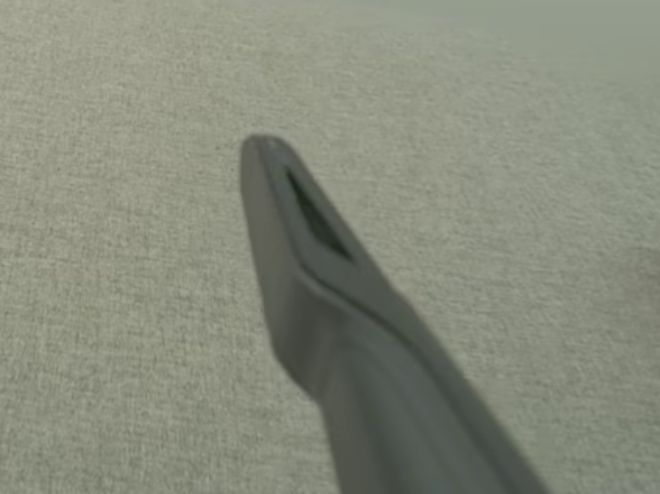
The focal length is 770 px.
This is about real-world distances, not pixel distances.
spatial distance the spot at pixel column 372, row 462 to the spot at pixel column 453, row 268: 234 mm.
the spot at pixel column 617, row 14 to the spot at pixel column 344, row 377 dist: 891 mm.
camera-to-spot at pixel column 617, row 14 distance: 884 mm.
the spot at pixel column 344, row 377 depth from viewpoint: 81 mm.
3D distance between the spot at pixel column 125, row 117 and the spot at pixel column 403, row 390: 261 mm.
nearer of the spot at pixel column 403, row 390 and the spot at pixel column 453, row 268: The spot at pixel column 403, row 390.
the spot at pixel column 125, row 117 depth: 314 mm.
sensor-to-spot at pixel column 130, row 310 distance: 243 mm.
